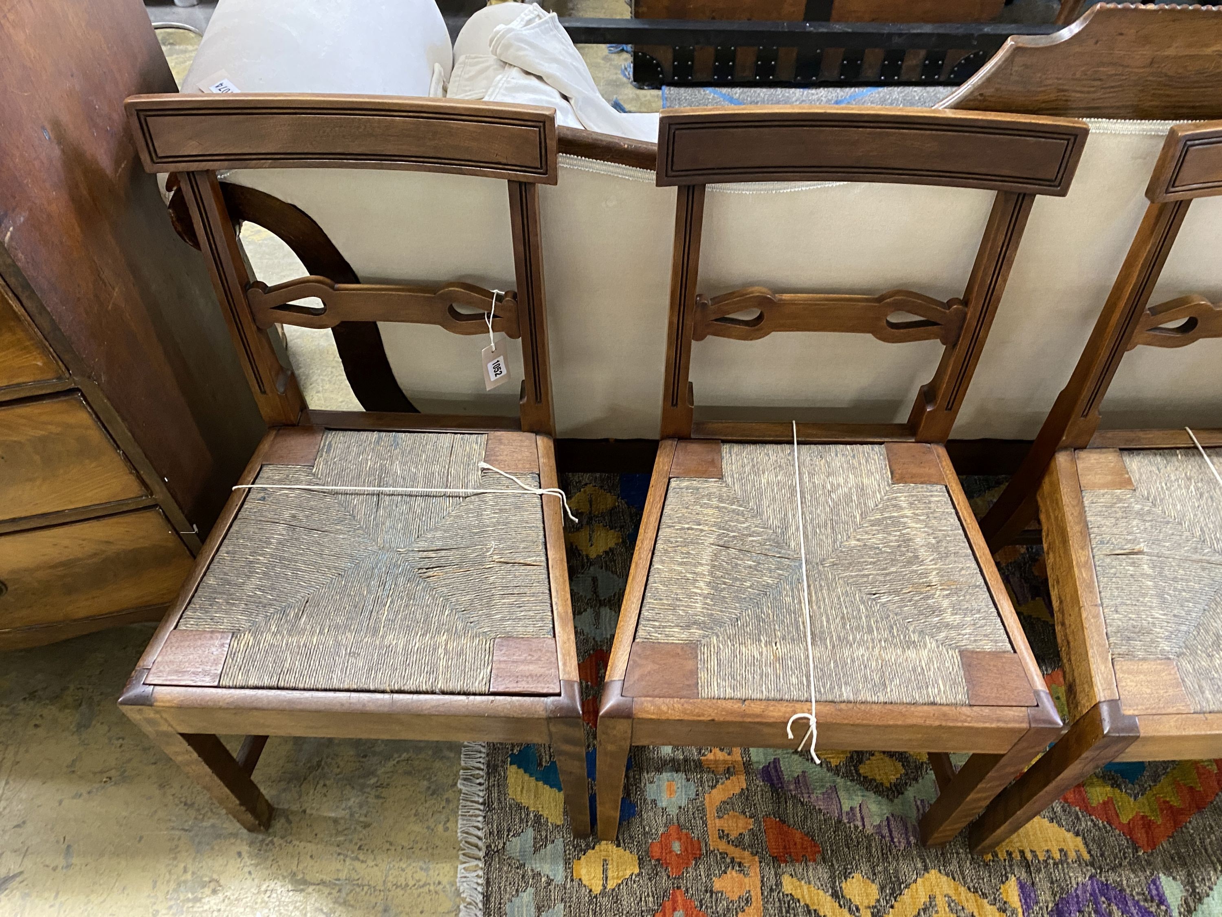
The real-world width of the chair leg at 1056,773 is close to 47 millimeters.
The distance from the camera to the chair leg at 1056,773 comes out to 1198 millimeters.
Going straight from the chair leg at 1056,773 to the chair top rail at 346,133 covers 1077 millimeters.
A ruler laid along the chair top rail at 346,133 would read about 455 millimeters.
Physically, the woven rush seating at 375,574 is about 441 millimeters in length.
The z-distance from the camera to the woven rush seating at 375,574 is 1200 millimeters.
